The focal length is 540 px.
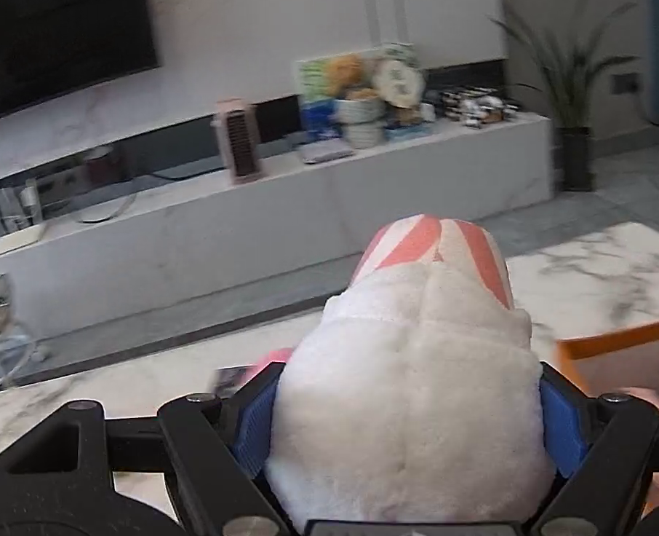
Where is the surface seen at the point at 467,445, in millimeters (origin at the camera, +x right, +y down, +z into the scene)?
(27, 36, 104)

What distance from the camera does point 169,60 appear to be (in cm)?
153.2

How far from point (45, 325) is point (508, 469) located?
1680 mm

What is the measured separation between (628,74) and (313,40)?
51.71 inches

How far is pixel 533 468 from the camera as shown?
0.106 meters

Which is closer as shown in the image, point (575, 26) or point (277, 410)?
point (277, 410)

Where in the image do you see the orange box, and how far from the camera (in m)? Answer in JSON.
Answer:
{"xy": [641, 339], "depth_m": 0.307}

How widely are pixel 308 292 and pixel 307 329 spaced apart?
902mm

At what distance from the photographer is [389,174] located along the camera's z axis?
1.563 meters

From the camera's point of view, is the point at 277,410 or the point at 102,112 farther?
the point at 102,112

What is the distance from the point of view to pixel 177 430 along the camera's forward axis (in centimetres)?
9.1

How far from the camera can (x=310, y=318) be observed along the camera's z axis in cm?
61.4

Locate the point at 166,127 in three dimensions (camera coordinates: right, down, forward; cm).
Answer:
(-52.3, -42.9, 161.9)

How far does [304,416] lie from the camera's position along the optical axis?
0.110m

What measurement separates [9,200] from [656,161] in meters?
2.374

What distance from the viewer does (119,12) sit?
1.346m

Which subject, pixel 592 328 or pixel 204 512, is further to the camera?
pixel 592 328

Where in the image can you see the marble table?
[40, 408]

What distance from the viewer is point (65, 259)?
4.738 ft

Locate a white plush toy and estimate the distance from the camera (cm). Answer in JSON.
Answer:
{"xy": [409, 398], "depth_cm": 10.8}
